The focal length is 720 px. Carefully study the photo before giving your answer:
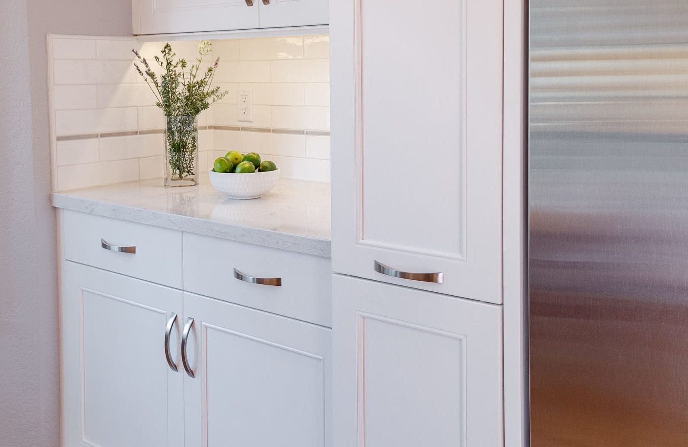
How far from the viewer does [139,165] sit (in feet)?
8.59

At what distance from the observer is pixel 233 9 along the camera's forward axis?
2186 millimetres

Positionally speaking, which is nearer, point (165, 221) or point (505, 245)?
point (505, 245)

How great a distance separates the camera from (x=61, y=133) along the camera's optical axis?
2.36 m

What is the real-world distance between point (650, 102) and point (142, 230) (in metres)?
1.47

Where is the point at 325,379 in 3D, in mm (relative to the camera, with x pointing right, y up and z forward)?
(-45, -377, 1736)

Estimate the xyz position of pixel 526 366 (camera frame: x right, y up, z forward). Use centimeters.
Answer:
(34, -26, 133)

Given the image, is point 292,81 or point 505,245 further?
point 292,81

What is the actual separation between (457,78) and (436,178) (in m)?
0.19

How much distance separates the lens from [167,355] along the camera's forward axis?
6.79ft

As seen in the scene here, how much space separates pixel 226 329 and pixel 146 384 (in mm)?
416

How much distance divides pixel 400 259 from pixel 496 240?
0.22 metres

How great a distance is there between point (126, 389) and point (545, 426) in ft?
4.64

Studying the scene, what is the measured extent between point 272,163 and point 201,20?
0.51 metres

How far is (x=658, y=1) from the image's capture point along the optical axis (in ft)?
3.58

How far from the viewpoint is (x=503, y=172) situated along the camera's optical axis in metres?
1.29

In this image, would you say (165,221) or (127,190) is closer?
(165,221)

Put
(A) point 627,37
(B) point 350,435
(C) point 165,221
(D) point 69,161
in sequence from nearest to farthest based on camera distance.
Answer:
(A) point 627,37 → (B) point 350,435 → (C) point 165,221 → (D) point 69,161

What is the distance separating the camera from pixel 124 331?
7.28 ft

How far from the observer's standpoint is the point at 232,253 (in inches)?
74.6

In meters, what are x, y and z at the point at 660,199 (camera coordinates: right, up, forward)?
(0.50, 0.04, 1.13)

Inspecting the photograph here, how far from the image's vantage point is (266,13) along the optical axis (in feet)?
6.91

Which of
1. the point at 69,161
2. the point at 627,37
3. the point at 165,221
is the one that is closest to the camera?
the point at 627,37
